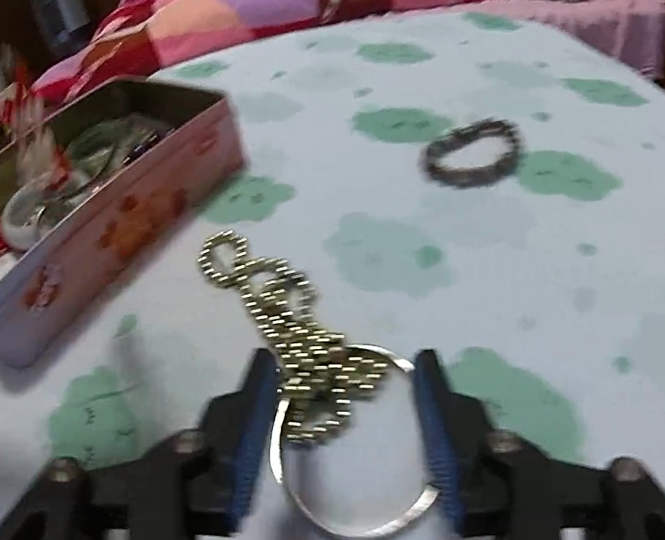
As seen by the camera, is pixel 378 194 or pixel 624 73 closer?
pixel 378 194

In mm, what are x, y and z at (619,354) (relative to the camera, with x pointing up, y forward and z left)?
(-34, 138, -111)

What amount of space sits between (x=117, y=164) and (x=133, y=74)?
2.228 feet

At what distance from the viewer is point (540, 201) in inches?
7.96

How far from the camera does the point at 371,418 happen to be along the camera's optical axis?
0.145 meters

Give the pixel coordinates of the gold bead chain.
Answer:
(282, 315)

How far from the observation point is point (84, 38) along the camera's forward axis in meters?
3.324

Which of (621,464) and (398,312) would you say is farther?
(398,312)

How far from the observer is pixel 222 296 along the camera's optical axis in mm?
192

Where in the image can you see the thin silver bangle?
(359, 510)

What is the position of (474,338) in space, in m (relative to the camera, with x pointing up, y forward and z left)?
(-0.027, 0.159, -0.055)

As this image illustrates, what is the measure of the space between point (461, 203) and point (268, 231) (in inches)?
3.92

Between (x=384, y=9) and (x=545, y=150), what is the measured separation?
2.758 ft

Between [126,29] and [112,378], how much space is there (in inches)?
42.18

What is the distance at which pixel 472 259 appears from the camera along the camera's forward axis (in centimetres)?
18.6

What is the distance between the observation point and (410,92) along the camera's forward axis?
29.3 centimetres

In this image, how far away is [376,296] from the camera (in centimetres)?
18.1

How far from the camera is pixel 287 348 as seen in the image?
6.54 inches

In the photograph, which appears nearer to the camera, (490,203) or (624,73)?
(490,203)
